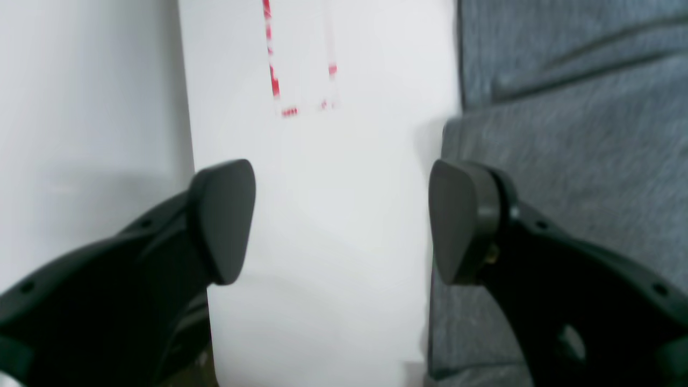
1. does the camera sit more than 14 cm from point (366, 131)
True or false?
true
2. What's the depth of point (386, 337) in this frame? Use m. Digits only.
0.298
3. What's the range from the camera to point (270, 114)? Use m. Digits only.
0.359
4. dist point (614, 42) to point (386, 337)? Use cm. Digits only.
31.6
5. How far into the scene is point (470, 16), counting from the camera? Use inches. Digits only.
10.1
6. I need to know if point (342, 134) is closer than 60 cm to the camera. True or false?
true
